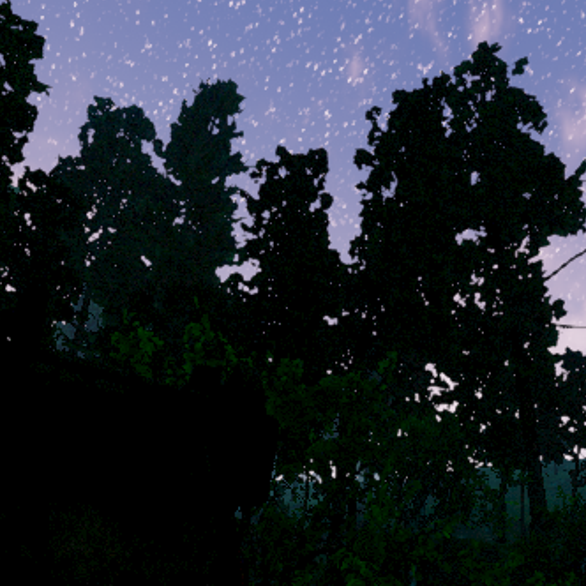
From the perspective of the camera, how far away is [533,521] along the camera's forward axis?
39.0 meters

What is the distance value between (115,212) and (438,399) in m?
47.3

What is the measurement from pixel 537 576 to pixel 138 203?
77.5 m

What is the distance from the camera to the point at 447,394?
51737mm

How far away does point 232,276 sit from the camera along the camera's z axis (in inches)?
1753

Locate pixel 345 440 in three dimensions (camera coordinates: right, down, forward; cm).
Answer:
(68, 195, 728)

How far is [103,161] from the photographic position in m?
76.9

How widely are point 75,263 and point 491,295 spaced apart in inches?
1910

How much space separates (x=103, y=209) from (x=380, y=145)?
42.3m

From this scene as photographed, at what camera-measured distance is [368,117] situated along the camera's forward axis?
157ft

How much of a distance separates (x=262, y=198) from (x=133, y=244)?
108 ft

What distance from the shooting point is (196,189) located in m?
79.8

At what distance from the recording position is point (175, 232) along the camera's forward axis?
2930 inches

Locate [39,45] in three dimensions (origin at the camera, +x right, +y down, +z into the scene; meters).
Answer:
(-15.86, -15.44, 38.01)

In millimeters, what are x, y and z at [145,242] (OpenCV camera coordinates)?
(-19103, -6350, 75527)

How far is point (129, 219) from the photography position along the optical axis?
7294cm

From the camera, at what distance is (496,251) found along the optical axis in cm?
4915
